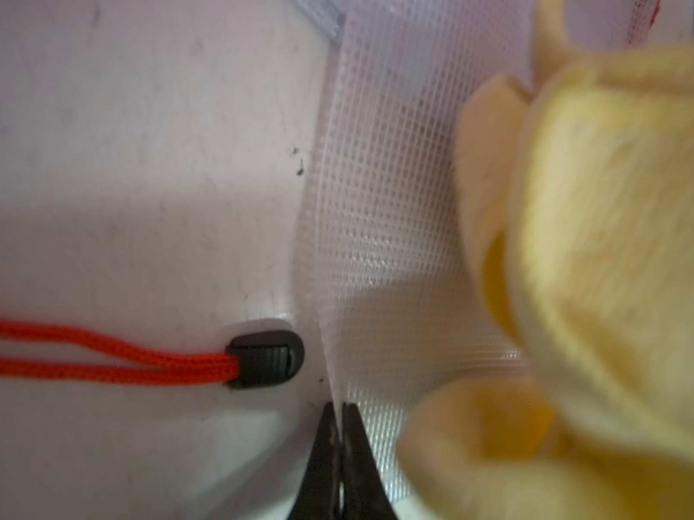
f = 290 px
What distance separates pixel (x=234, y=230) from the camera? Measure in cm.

7.2 cm

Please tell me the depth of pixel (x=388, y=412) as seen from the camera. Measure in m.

0.106 m

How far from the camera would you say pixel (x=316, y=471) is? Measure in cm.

6.7 cm

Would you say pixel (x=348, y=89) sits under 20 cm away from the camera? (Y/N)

Y

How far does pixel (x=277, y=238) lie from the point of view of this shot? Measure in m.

0.078 m

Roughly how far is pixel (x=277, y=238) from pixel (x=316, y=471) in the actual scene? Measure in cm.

5.4 cm

